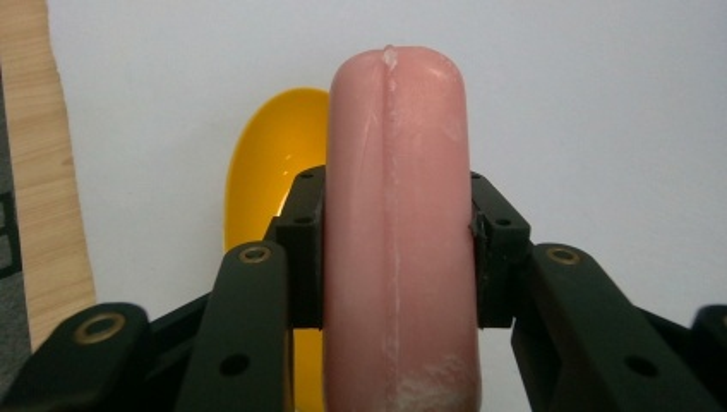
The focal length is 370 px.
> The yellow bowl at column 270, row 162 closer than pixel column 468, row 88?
yes
